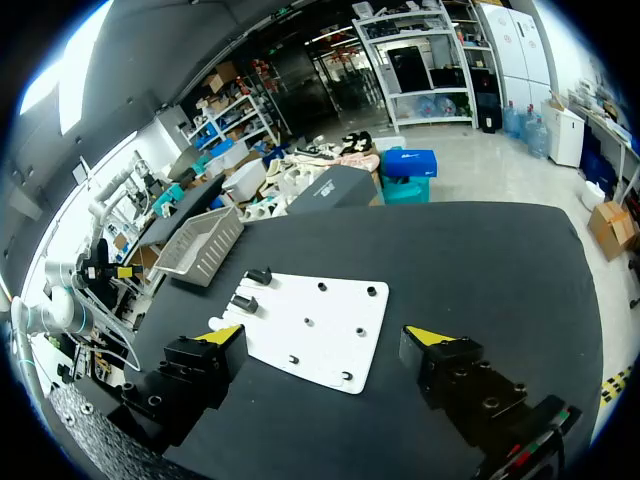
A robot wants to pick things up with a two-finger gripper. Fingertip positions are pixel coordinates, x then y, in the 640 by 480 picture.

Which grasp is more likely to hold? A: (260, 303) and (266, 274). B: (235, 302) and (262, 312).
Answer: B

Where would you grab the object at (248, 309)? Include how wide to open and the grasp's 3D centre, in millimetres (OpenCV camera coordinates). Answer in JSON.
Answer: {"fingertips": [[245, 321], [251, 291]], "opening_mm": 62, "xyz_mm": [-139, 101, 359]}

